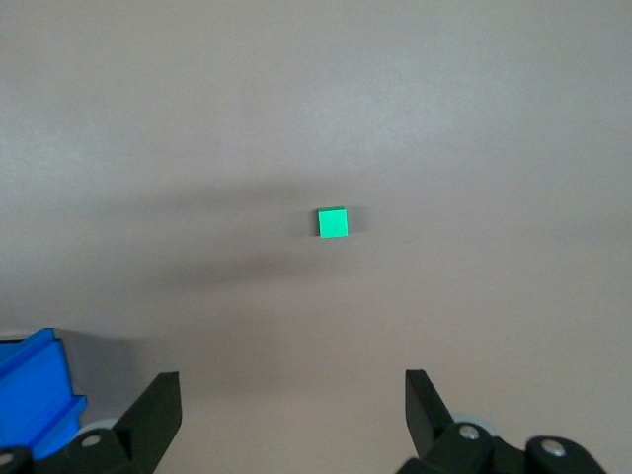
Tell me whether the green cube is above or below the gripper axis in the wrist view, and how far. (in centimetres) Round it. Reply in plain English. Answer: In the tool frame, the green cube's up/down displacement from the approach line is 5 cm up.
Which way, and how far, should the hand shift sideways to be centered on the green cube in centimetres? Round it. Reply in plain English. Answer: Centering the tool tip on the green cube calls for a sideways translation of 3 cm to the right.
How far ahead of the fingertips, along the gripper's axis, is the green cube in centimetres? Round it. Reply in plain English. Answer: The fingertips would draw even with the green cube after a forward move of 34 cm.
